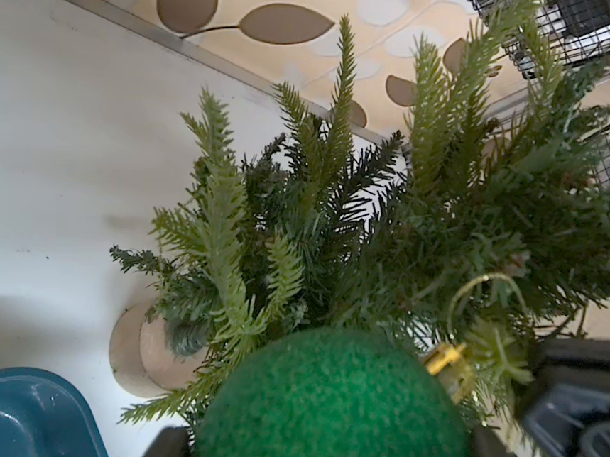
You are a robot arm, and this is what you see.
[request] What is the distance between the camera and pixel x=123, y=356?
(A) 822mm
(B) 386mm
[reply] B
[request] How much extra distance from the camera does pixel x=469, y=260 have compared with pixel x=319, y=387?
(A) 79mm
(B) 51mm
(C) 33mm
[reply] A
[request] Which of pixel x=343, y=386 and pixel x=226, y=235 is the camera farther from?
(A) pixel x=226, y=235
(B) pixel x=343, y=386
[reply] A
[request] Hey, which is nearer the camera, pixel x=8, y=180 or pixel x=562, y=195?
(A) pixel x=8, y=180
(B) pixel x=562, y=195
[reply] B
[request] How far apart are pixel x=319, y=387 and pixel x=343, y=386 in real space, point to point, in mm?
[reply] 4mm
